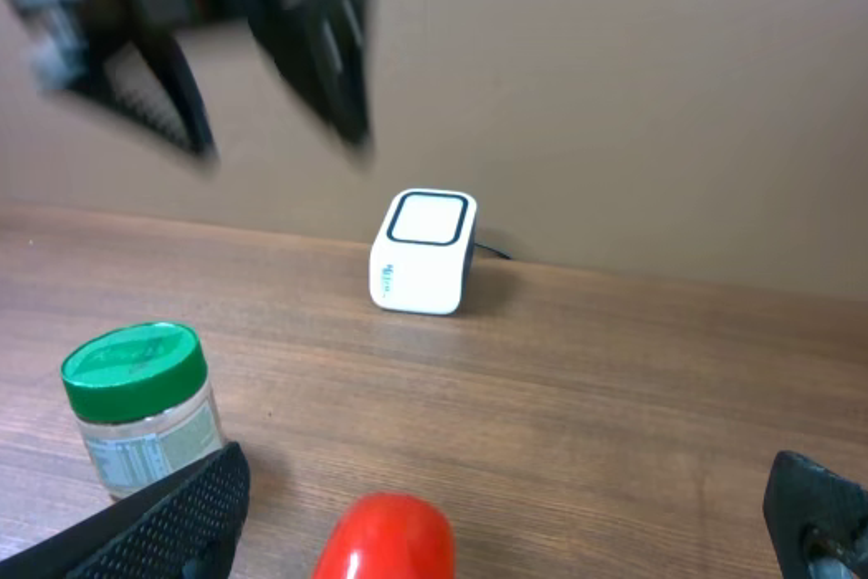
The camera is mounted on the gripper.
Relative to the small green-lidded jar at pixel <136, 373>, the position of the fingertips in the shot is lower.
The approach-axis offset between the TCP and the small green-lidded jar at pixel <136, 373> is 155 mm.
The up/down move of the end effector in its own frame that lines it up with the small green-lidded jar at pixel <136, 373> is 86 mm down.
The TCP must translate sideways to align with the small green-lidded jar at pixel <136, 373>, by 191 mm to the left.
